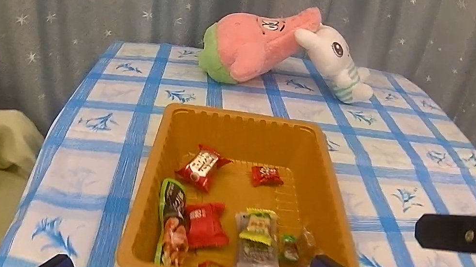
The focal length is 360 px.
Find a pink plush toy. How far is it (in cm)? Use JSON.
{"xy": [243, 45], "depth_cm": 61.7}
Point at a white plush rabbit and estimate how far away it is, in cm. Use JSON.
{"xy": [326, 47], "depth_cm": 60.0}
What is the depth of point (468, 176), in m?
0.520
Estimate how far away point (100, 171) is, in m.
0.466
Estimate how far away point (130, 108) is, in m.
0.592
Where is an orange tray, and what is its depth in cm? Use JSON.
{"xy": [310, 203], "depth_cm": 41.5}
